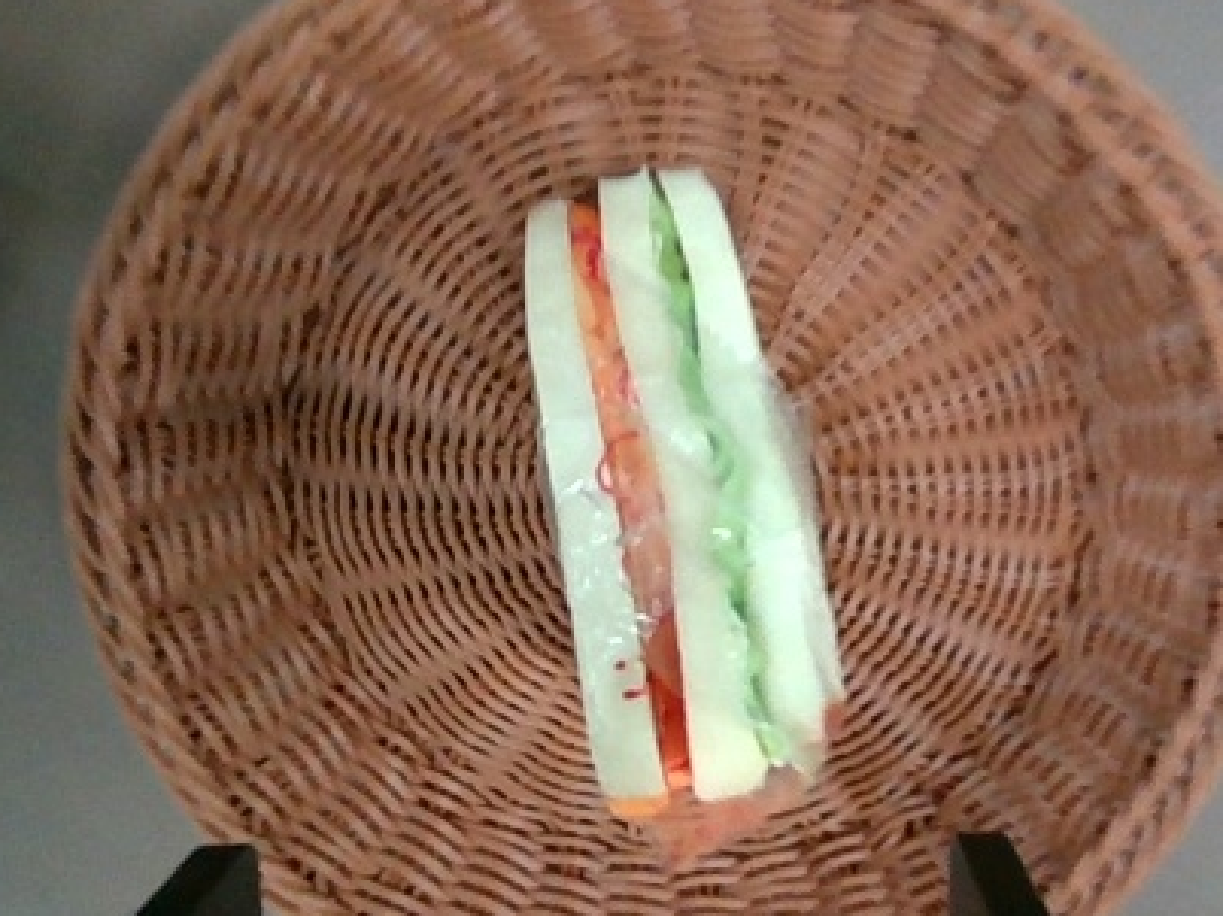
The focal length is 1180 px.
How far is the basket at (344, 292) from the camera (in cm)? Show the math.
Physical size ~ 28.9 cm
Opposite edges: (164, 773), (1191, 157)
Apparent size = sqrt((1191 - 164)**2 + (773 - 157)**2) = 1198 px
Distance from the camera = focal length * physical size / apparent size = 1180 * 28.9 / 1198 = 28.5 cm
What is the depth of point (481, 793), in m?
0.343
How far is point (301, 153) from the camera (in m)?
0.278
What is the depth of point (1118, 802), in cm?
29.1
